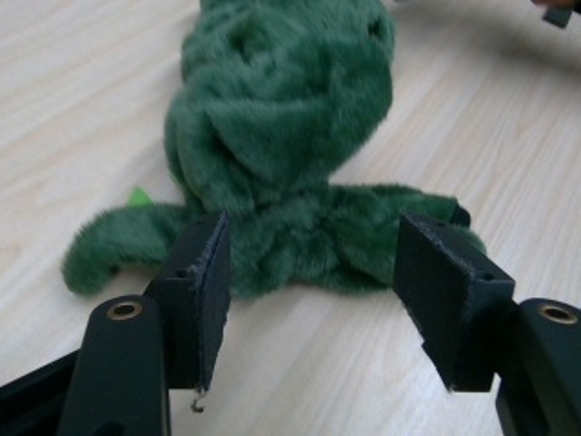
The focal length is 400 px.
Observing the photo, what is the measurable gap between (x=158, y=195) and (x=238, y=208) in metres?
0.061

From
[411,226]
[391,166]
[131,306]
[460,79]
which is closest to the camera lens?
[131,306]

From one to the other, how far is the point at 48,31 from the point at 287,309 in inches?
9.28

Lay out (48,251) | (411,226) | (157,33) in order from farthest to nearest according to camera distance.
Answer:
(157,33) > (48,251) > (411,226)

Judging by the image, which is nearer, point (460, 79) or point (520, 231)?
point (520, 231)

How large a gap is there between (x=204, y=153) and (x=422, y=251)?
0.096 metres

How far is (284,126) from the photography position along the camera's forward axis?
152 millimetres

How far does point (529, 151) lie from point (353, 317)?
0.176 meters

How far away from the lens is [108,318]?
0.065 metres

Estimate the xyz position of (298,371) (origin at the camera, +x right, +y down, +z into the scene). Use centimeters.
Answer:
(0.3, 6.6, 16.9)

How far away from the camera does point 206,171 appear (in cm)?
15.5

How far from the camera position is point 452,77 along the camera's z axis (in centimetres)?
29.2

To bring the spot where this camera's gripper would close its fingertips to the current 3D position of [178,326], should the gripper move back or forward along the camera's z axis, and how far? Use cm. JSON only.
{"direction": "back", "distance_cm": 4.0}

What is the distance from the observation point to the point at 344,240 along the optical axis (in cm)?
18.1

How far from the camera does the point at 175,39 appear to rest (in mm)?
265

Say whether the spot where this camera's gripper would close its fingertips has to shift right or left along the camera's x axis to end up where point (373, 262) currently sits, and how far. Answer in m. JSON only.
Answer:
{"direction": "right", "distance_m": 0.031}

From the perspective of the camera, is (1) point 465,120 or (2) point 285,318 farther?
(1) point 465,120

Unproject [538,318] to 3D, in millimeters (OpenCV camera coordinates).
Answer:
(42, 17, 68)

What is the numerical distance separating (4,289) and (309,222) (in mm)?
137

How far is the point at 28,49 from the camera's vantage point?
9.39 inches

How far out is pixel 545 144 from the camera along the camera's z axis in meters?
0.270

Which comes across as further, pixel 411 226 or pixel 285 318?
pixel 285 318

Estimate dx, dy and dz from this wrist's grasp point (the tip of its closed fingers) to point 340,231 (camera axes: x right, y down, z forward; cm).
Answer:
(1.6, -0.1, 6.9)

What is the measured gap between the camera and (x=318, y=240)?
0.183 meters

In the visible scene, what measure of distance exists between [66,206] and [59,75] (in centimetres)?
9.5

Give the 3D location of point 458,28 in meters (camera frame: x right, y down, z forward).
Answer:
(0.139, -0.157, 0.328)

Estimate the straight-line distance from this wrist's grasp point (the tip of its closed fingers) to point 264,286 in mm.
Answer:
67
